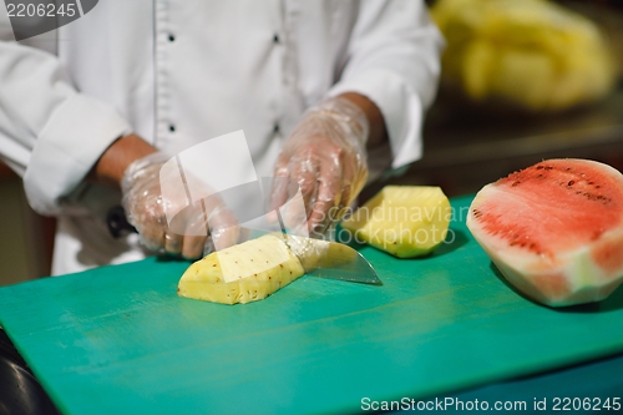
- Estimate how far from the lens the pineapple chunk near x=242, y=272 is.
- approx. 42.8 in
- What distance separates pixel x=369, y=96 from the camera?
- approx. 54.9 in
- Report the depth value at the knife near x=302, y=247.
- approx. 45.7 in
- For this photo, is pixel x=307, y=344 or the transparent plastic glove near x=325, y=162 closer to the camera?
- pixel x=307, y=344
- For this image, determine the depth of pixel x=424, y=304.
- approx. 42.1 in
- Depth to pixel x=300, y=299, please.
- approx. 43.2 in
